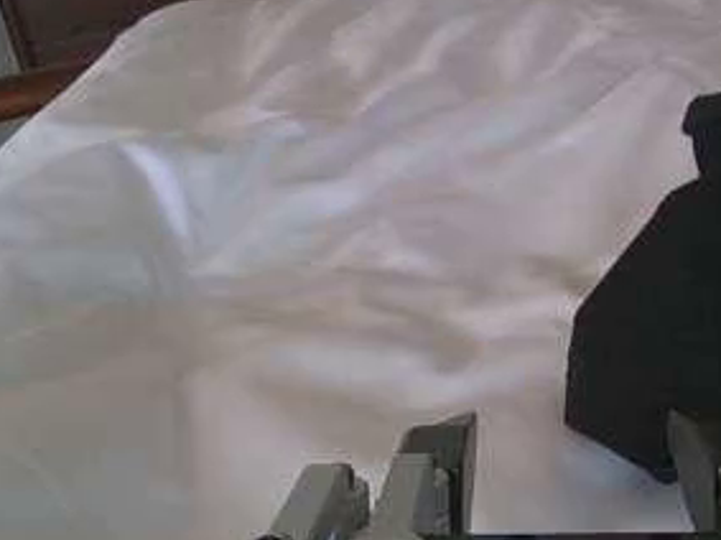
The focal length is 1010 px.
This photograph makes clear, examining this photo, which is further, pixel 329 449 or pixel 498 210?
pixel 498 210

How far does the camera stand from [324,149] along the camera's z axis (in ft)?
2.052

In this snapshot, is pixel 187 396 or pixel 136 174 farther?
pixel 136 174

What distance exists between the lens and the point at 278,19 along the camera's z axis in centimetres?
122.9

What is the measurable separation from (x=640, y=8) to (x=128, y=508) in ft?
2.237

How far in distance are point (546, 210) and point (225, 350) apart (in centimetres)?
17.7

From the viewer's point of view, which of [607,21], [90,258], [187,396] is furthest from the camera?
[607,21]

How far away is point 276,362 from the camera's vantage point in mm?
392

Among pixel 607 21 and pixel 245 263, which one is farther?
pixel 607 21

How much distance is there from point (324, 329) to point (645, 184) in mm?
183

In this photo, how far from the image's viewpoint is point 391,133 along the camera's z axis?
632 millimetres

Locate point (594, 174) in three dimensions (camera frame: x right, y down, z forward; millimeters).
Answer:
(122, -50, 512)

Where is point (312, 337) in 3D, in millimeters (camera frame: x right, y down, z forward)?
(-18, 26, 404)

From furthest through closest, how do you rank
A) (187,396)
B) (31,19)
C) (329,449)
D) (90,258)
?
(31,19), (90,258), (187,396), (329,449)

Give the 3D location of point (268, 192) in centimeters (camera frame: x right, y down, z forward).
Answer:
(-5.1, -4.5, 58.9)

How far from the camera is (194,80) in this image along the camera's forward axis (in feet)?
3.122

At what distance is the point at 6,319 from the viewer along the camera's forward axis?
42.3 cm

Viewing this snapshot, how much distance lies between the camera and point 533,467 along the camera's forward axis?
0.939 ft

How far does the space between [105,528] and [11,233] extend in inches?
9.19

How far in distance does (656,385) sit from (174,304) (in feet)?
0.945

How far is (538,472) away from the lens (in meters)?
0.284

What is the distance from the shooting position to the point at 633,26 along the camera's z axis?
768mm

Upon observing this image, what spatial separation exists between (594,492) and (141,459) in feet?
0.499
